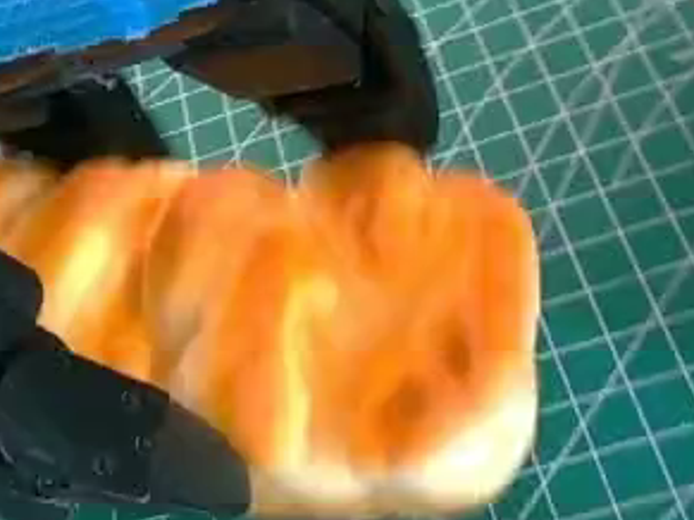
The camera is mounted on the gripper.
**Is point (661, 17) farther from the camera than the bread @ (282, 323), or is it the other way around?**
point (661, 17)

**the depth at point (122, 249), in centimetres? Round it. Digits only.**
14

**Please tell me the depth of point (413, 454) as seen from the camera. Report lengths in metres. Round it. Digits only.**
0.13

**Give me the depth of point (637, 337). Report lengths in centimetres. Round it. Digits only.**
17

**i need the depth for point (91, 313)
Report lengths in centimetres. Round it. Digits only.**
13

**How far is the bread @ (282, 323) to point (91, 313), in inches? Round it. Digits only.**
1

